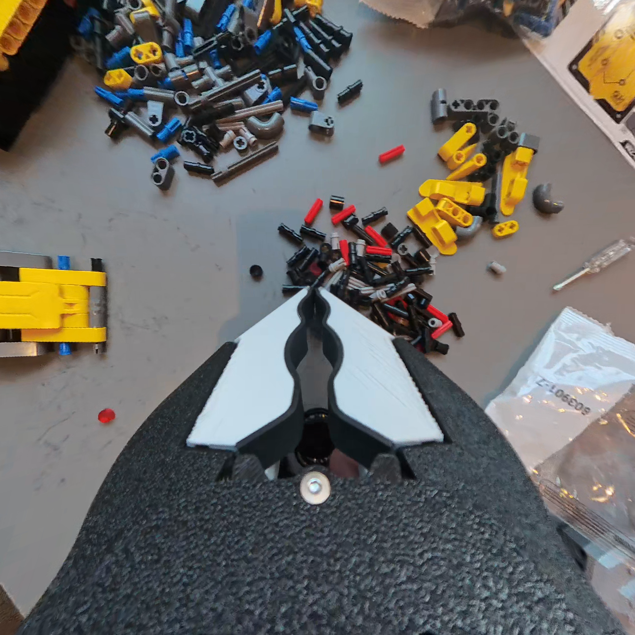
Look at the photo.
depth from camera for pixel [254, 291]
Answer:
16.4 cm.
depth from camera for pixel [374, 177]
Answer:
16.6 cm.
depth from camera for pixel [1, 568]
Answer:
16.1 cm.
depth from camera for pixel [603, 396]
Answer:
15.3 cm.
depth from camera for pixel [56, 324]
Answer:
14.4 cm.
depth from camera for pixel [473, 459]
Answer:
6.1 cm.
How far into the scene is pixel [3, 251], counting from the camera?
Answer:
14.0 cm.
